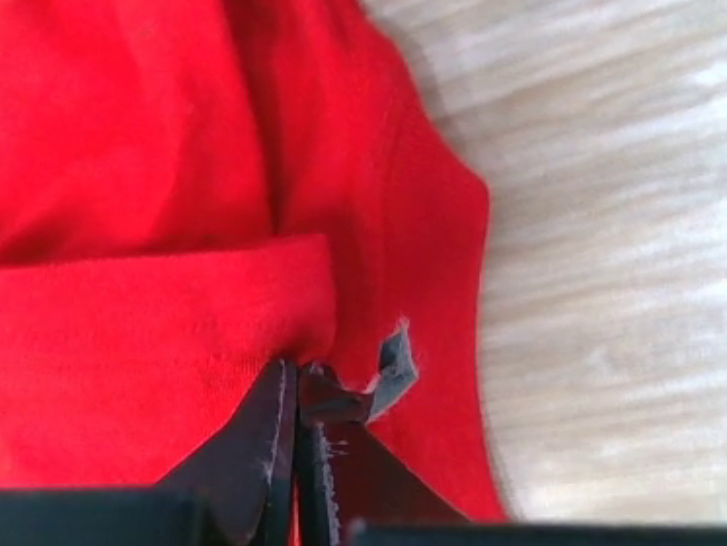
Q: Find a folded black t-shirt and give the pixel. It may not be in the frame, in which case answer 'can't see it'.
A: can't see it
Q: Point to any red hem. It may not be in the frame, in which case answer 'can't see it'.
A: [76, 219]
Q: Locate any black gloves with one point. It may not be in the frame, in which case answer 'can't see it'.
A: can't see it
